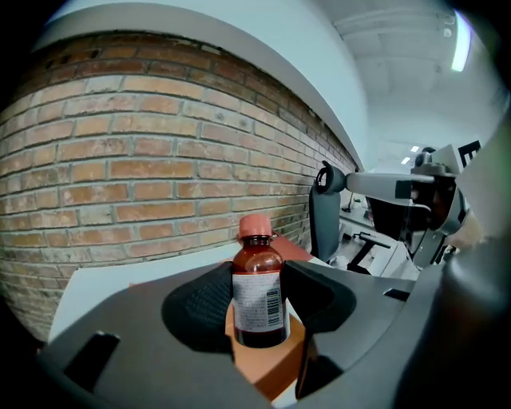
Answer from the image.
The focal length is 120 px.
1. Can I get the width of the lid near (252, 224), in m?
About 0.017 m across.
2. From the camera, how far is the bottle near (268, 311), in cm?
I'd say 7.1 cm.
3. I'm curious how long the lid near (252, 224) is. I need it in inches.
It's about 1.0 in long.
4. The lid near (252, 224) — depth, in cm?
The lid near (252, 224) sits about 9.7 cm away.
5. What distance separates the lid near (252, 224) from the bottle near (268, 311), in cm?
About 6.9 cm.
